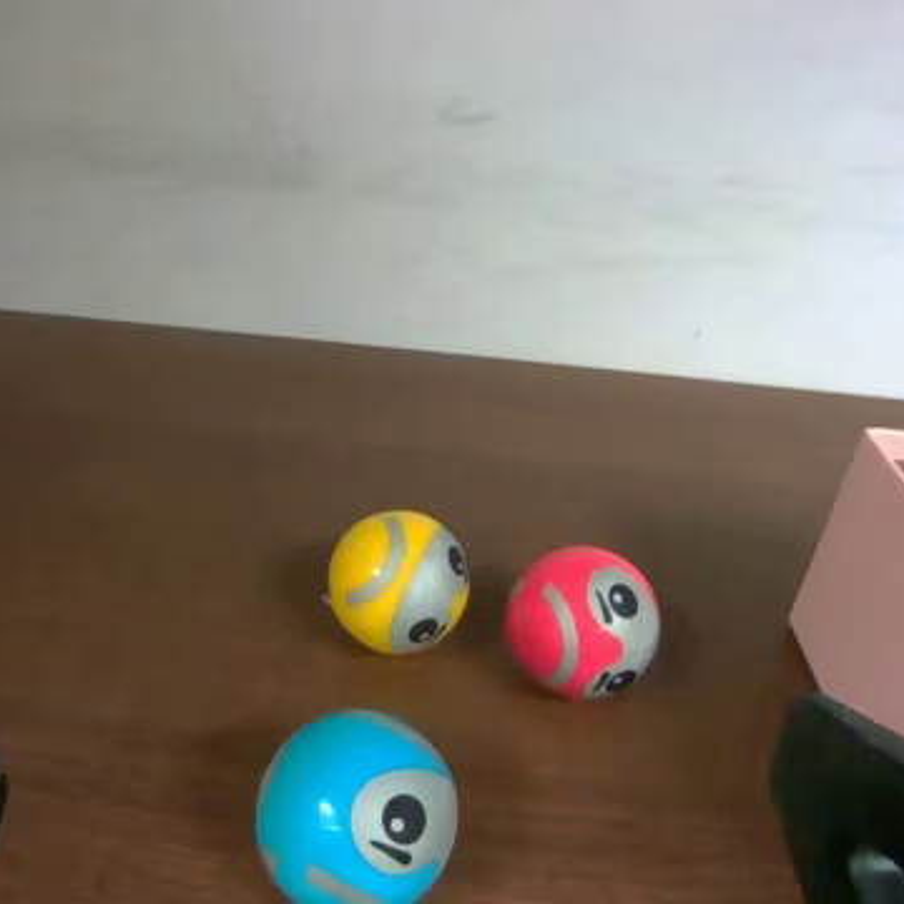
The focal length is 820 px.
1. How should the jaws travel relative to themselves to get to the blue ball at column 357, row 804? Measure in centimetres. Just the number. Use signs: + is right and up and forward.
[-1.0, -10.9, +8.5]
